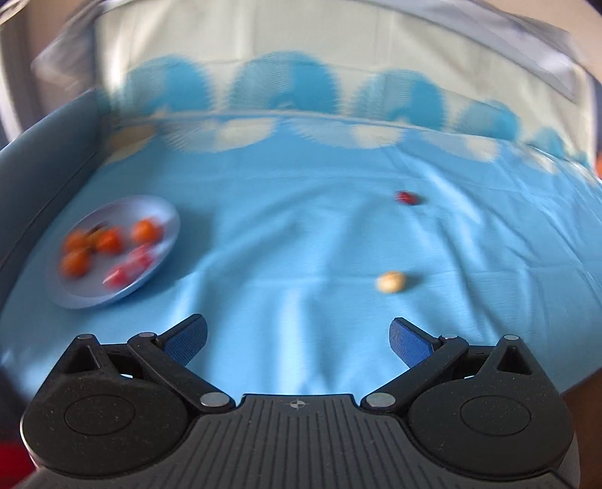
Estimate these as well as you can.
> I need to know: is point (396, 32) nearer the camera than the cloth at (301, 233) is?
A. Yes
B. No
B
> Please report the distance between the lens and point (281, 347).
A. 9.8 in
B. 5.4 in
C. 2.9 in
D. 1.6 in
A
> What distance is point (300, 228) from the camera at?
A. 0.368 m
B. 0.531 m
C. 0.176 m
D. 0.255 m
A
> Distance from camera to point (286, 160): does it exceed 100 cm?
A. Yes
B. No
B
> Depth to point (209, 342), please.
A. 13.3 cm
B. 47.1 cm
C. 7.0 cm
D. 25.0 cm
D
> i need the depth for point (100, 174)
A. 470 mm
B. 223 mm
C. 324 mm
A
